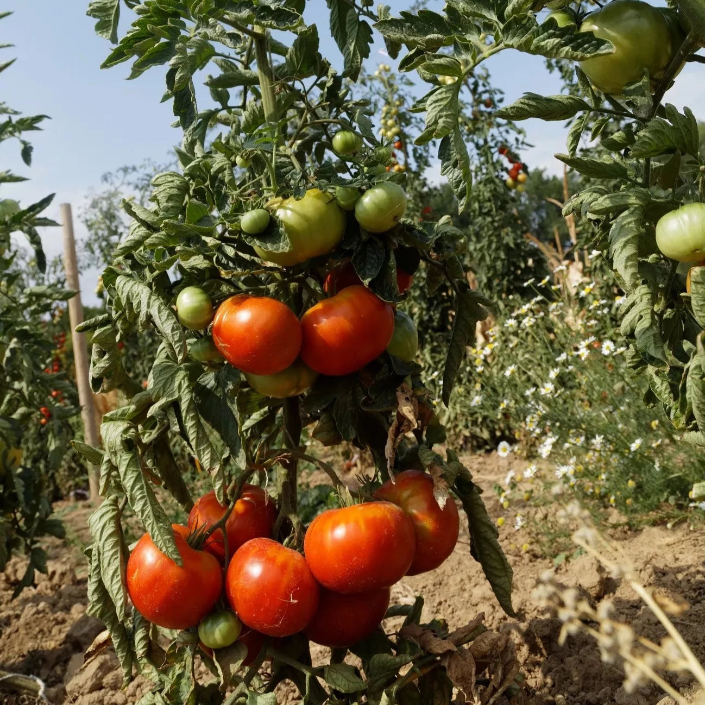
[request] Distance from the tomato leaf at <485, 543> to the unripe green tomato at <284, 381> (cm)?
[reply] 22.1
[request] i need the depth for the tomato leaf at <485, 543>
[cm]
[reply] 85.8
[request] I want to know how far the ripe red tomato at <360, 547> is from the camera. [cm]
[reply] 75.5
